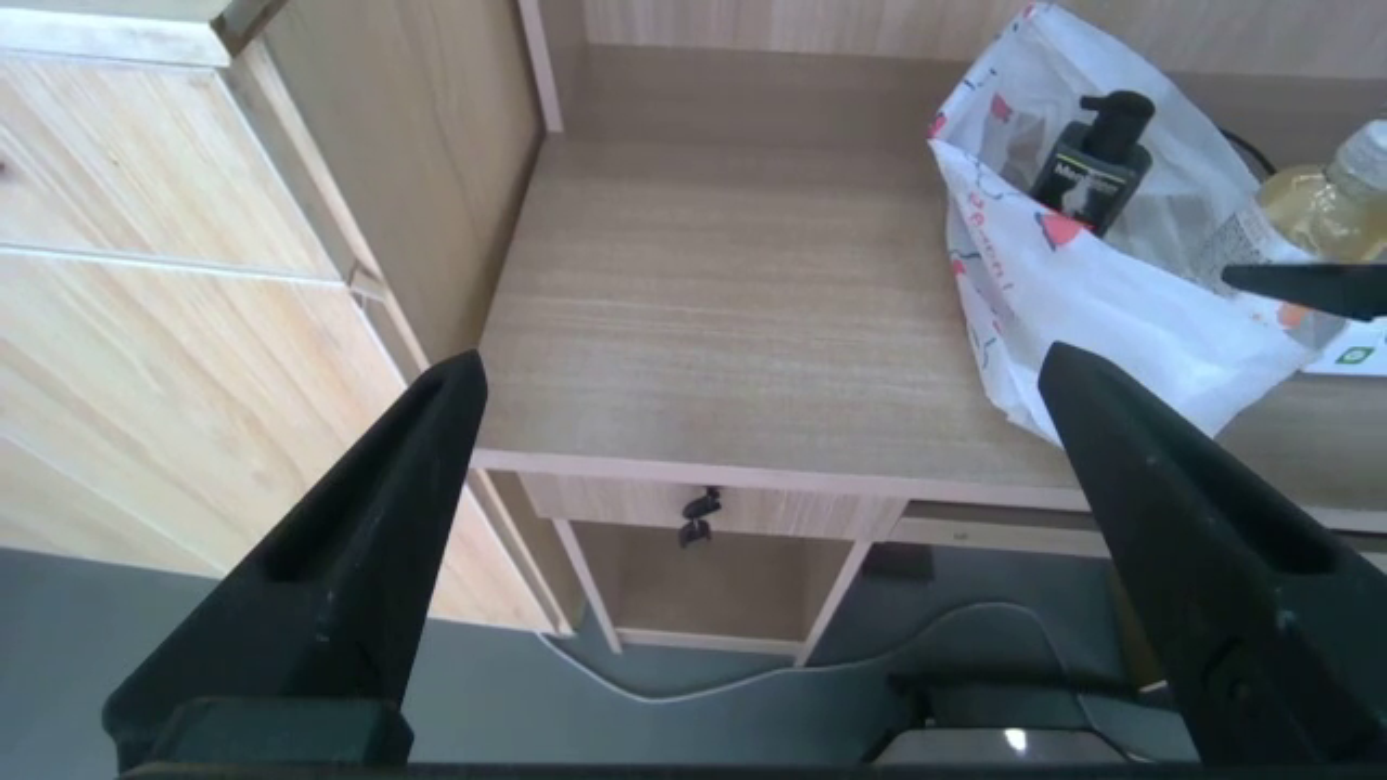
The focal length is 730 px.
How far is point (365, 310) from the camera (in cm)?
42.6
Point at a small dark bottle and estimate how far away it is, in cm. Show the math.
Pixel: (1095, 170)
Endpoints: (1064, 133), (1141, 177)
Size in the image = √((1141 - 1064)² + (177 - 133)²) = 89 px
True size ≈ 5.8 cm
Depth = focal length · true size / size in the image = 730 · 5.8 / 89 = 47.6 cm
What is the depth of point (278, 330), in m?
0.46
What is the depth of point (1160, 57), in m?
0.69
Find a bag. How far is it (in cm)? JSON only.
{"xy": [1056, 284], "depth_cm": 42.1}
